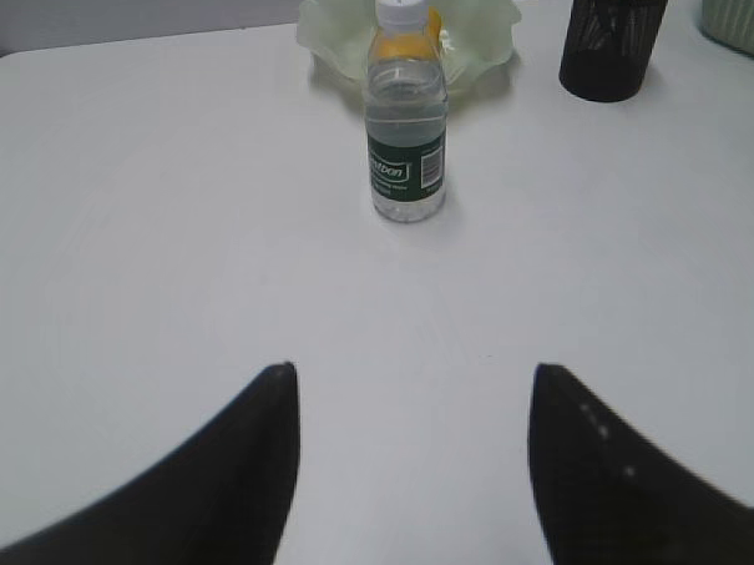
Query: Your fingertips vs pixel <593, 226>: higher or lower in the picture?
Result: The fingertips are lower in the picture.
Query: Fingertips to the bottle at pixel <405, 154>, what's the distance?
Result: About 12.5 in straight-line.
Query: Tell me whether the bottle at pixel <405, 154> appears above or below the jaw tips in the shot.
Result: The bottle at pixel <405, 154> appears above the jaw tips in the shot.
